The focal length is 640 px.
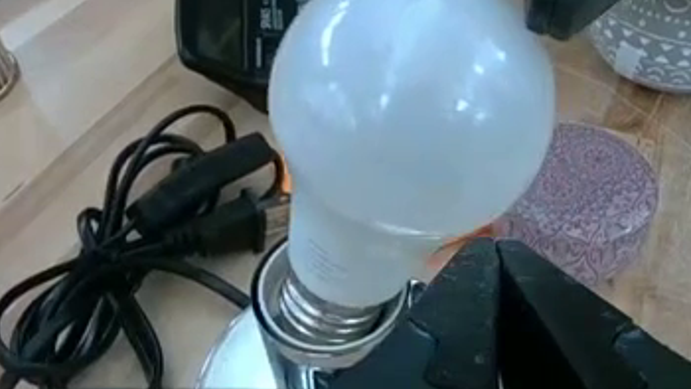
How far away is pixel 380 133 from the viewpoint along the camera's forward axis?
105 mm

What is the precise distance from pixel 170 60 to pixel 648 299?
0.872ft

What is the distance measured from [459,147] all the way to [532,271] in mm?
27

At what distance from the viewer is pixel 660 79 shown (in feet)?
0.977

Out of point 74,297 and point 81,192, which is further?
point 81,192

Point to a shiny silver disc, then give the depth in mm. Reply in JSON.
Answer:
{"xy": [237, 368], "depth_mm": 219}

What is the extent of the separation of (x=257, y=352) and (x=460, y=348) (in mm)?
165

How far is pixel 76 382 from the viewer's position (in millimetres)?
231

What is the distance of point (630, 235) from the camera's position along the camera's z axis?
0.698 ft

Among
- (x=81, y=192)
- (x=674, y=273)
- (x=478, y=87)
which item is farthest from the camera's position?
(x=81, y=192)

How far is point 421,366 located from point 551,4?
0.070 metres

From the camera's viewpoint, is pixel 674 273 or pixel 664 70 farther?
pixel 664 70

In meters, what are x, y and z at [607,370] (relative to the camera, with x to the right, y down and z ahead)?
(0.025, 0.017, 0.060)

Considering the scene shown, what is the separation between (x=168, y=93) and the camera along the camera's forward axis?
1.094 ft

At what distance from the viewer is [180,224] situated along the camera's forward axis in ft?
0.822

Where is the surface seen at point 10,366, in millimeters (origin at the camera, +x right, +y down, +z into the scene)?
(-102, 53, 211)

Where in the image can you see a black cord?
(145,253)

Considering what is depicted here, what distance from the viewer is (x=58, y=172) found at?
30.0 centimetres

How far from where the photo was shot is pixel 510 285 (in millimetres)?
84
